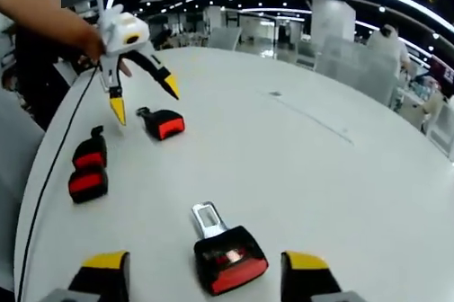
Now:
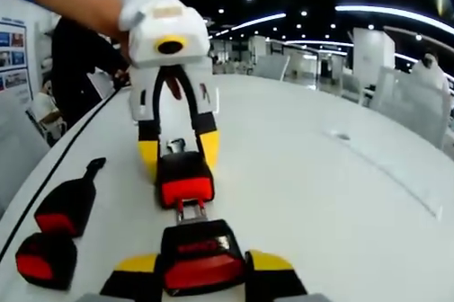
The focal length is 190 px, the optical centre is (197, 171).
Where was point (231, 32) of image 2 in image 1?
[185, 4]
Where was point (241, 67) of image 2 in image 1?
[196, 38]
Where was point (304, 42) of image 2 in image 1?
[261, 10]
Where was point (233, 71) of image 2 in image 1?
[187, 42]
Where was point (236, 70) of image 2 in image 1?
[191, 41]
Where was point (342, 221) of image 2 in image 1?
[262, 140]
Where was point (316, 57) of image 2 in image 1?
[273, 24]
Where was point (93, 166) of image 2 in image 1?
[96, 131]
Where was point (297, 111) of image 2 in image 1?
[241, 78]
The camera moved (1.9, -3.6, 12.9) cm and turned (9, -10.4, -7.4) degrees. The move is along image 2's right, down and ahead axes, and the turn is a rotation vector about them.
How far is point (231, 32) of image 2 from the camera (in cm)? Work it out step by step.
Match in image 1: (185, 4)
Lens distortion: too large to triangulate
Estimated depth ≈ 483.8 cm
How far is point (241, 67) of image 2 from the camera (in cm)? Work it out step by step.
Match in image 1: (196, 38)
Lens distortion: too large to triangulate
Estimated depth ≈ 474.6 cm
